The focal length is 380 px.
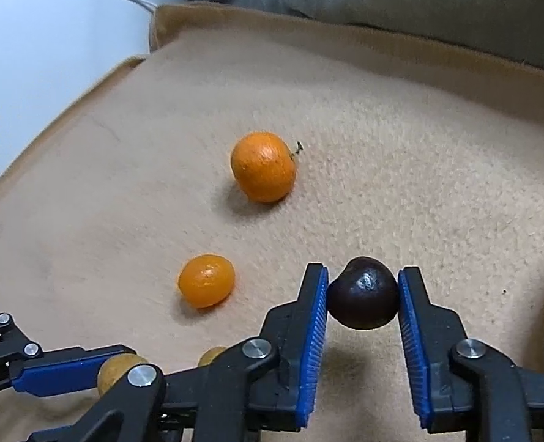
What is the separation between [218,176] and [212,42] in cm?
17.8

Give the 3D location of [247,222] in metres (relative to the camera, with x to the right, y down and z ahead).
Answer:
(-0.013, 0.001, 0.202)

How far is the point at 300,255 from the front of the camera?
7.07 inches

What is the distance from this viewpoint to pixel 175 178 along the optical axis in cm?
23.9

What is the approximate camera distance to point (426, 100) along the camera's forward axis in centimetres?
20.6

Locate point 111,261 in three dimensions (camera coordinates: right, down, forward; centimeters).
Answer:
(-9.9, 2.6, 21.6)

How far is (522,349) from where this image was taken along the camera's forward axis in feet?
0.389

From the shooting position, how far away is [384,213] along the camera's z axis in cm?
17.7

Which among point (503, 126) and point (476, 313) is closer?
point (476, 313)

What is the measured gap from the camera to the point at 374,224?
0.175 metres

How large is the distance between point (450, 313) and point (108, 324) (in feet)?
0.576

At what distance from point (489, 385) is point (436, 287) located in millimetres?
90

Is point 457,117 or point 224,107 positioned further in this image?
point 224,107

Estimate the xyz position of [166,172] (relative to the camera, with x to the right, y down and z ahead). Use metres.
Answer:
(-0.071, -0.030, 0.245)

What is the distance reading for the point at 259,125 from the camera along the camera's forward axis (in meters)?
0.242

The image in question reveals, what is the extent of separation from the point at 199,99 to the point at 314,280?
0.218 m

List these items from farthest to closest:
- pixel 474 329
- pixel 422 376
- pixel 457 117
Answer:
pixel 457 117 → pixel 474 329 → pixel 422 376

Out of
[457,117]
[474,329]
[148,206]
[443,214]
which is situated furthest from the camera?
[148,206]

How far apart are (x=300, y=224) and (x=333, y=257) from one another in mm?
27

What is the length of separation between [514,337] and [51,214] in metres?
0.309

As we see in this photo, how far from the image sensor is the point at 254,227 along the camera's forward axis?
0.198 m

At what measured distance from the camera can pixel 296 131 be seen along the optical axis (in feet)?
0.746

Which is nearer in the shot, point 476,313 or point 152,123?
point 476,313
